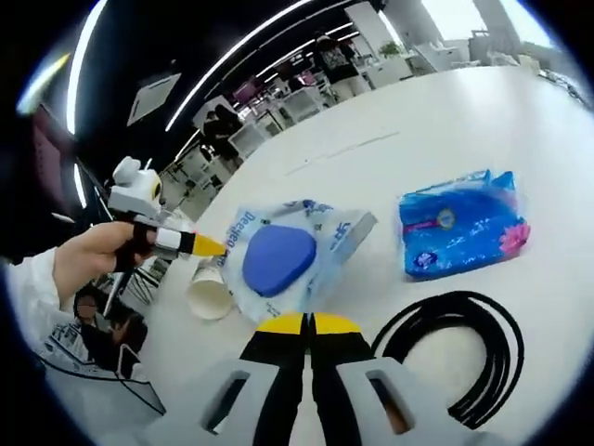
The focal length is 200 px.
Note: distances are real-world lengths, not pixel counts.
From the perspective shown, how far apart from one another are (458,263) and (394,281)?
60 millimetres

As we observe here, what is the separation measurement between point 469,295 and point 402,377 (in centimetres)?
10.4

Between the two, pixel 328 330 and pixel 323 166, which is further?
pixel 323 166

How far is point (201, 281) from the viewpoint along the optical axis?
21.8 cm

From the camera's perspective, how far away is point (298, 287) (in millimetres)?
147

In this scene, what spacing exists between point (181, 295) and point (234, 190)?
43.0 cm

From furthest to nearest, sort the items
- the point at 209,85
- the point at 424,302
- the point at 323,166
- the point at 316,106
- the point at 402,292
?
1. the point at 209,85
2. the point at 316,106
3. the point at 323,166
4. the point at 402,292
5. the point at 424,302

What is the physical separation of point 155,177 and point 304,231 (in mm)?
221

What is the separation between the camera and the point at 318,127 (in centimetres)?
64.6

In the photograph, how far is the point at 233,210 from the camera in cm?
51.7

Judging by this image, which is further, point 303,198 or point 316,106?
point 316,106

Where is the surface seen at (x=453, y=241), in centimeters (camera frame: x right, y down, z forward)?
(12.8, 1.3, 13.6)

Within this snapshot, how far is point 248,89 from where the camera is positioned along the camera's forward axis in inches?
106.95

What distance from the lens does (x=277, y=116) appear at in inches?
129.90

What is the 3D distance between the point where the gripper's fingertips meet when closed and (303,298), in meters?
0.016

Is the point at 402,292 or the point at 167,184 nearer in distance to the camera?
the point at 402,292

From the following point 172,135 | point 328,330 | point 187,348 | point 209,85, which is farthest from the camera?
point 172,135

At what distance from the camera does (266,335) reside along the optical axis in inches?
3.18

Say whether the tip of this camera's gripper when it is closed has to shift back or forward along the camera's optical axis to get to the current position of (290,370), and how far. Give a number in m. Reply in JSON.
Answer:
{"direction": "back", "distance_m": 0.067}

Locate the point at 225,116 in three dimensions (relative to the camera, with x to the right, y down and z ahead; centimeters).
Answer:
(-140.9, -189.7, 278.9)

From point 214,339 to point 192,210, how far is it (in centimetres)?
504.2

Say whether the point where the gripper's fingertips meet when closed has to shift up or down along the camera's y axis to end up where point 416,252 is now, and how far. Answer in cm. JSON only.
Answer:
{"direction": "up", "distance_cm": 3.3}

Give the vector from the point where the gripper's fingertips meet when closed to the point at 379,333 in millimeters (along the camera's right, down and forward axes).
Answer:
(45, 27, 2)

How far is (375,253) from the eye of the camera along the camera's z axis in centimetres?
18.7

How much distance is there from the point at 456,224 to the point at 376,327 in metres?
0.115

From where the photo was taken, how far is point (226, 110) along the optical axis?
2.770 meters

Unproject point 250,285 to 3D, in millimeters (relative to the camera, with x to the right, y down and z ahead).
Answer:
(-55, 58, 181)
